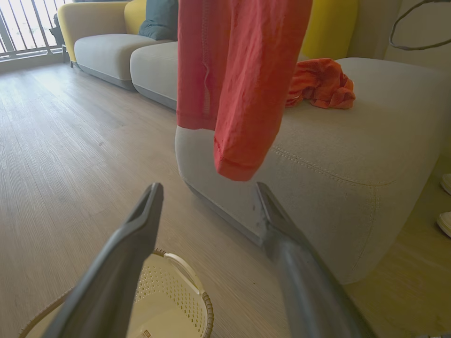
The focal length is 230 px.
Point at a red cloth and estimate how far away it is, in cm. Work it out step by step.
Position in the image: (321, 85)
Edges: (320, 107), (321, 58)
Span in the image = √((321 - 320)² + (107 - 58)²) = 49 px
Physical span ≈ 10.2 cm
Depth = focal length × physical span / span in the image = 230 × 10.2 / 49 = 47.9 cm
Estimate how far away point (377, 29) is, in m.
1.18
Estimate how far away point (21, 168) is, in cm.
101.1
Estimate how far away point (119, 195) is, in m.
0.85
